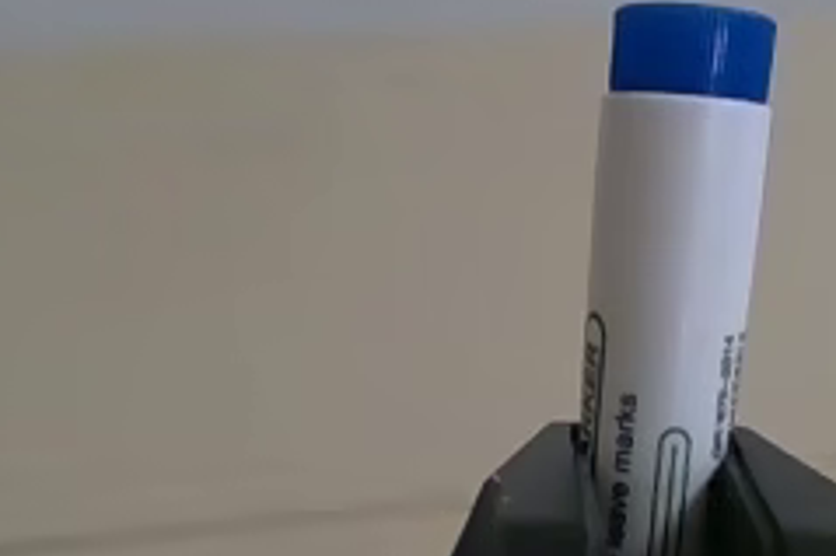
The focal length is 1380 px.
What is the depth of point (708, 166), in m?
0.117
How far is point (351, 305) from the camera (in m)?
0.570
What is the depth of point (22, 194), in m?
0.666
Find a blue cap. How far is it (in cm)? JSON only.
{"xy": [669, 47], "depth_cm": 11.6}
